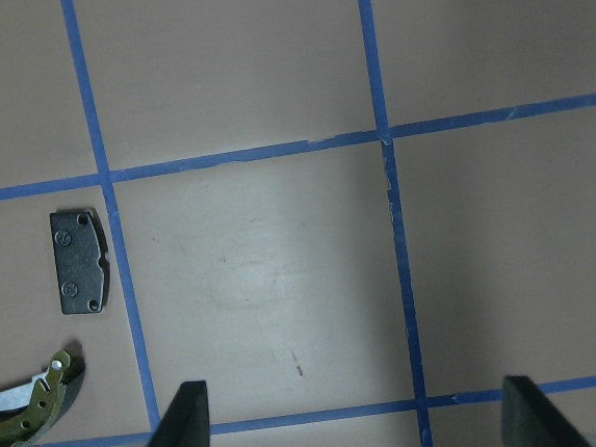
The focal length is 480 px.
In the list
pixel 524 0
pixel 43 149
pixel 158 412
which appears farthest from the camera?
pixel 158 412

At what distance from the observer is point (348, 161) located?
403mm

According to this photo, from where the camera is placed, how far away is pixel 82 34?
1.325 ft

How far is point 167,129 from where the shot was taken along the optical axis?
410mm

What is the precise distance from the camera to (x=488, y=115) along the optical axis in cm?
38.9

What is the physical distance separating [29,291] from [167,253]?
0.13 m

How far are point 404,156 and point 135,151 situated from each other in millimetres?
227

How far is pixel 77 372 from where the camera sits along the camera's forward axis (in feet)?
1.44

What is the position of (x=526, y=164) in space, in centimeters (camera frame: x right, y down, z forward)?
(18.9, -4.9, 39.3)

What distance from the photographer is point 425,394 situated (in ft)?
1.40

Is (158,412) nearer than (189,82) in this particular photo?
No

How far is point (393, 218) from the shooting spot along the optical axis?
1.336ft

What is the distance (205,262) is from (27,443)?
0.727ft

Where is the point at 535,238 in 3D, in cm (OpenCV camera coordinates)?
(20.0, 1.3, 40.1)

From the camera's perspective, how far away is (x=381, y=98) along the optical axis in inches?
15.49

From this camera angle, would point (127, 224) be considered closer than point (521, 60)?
No

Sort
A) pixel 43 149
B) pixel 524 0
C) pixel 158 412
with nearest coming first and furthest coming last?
pixel 524 0, pixel 43 149, pixel 158 412

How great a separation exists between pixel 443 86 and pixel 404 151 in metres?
0.06

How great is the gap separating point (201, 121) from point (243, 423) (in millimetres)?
273

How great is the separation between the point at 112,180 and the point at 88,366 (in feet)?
0.56

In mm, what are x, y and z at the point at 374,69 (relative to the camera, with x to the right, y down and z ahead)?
(63, -126, 391)

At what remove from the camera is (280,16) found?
0.39 meters

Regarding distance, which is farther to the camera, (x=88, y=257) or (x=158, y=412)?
(x=158, y=412)
